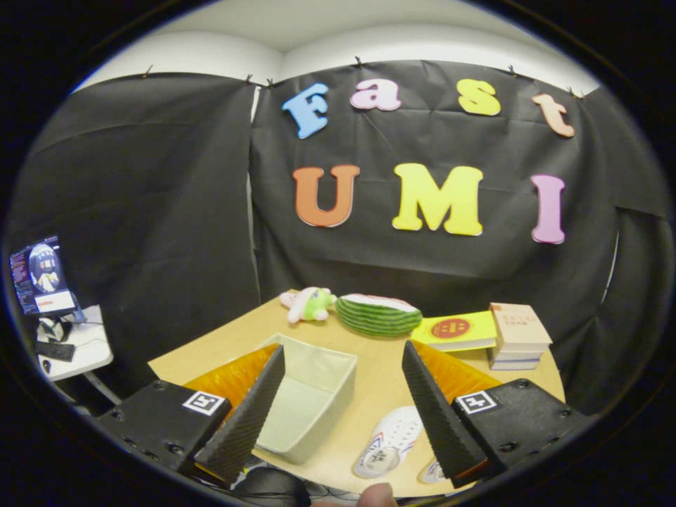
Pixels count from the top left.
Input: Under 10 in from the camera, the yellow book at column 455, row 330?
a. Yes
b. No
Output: b
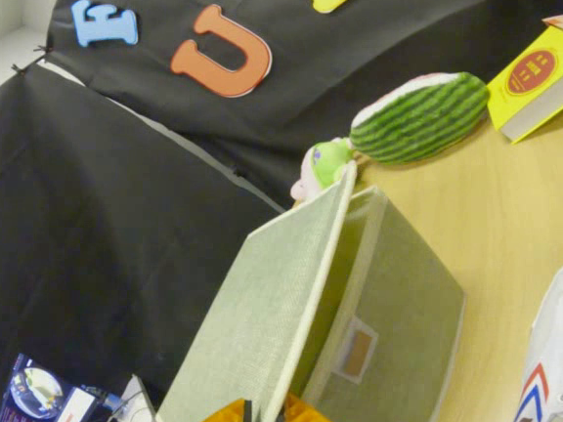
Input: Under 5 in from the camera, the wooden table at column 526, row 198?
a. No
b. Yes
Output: a
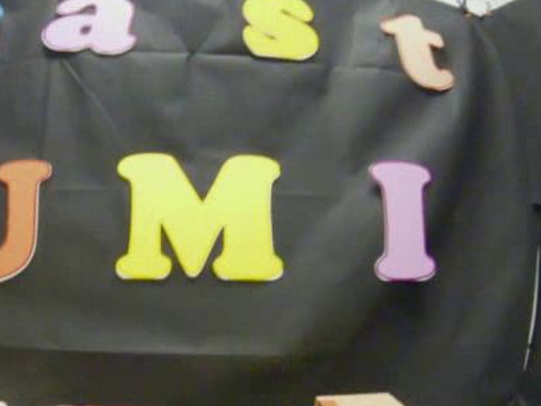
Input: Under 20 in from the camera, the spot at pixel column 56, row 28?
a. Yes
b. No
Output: b
